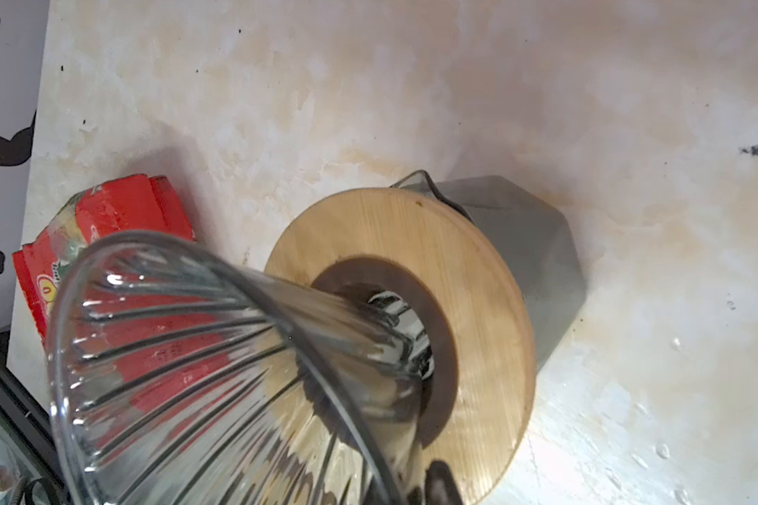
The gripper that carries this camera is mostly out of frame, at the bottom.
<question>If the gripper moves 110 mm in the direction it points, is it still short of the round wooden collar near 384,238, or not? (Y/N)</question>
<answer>N</answer>
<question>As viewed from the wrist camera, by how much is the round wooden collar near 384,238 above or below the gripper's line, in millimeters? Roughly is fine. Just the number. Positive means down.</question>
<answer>-19</answer>
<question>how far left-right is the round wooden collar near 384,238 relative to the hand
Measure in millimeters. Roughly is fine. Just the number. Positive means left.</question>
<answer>+6</answer>
